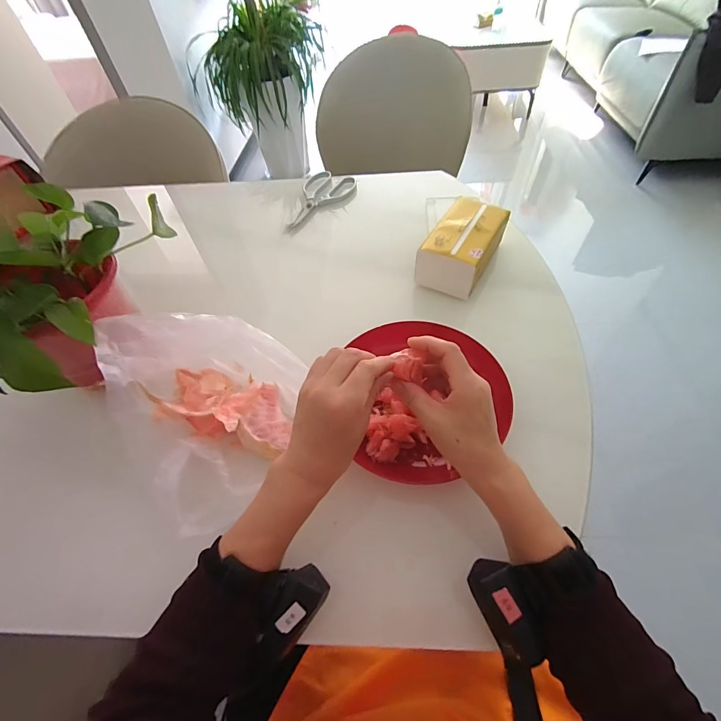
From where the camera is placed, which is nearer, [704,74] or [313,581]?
[313,581]

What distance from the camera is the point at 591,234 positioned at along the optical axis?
202.5cm

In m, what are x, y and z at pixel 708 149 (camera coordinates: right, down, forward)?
(1.441, -0.873, 1.450)

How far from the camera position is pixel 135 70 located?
1.548 meters

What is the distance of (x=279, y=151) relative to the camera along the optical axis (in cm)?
180.5

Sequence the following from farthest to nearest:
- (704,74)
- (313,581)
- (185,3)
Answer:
1. (185,3)
2. (704,74)
3. (313,581)

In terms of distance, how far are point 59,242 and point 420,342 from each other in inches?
17.21

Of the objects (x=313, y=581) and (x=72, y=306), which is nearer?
(x=313, y=581)

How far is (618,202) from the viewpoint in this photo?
1834 millimetres

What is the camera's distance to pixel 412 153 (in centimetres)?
111.9

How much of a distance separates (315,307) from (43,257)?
36.2 centimetres

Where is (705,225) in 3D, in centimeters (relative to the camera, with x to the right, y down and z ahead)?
(154.3, -60.4, 156.4)

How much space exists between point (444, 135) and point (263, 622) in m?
1.218

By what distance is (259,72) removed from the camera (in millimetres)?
1523

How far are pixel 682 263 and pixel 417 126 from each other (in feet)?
5.000

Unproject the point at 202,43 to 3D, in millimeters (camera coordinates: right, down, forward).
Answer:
(-656, -1318, 1457)

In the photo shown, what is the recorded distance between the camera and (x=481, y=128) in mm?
2355

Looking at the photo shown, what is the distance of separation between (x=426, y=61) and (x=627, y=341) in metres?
1.882

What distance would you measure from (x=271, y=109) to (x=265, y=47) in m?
0.218

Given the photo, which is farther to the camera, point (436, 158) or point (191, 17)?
point (191, 17)

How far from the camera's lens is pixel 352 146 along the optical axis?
114.2 cm

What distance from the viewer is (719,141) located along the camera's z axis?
1.402 meters

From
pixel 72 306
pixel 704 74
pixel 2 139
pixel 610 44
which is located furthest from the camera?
pixel 610 44
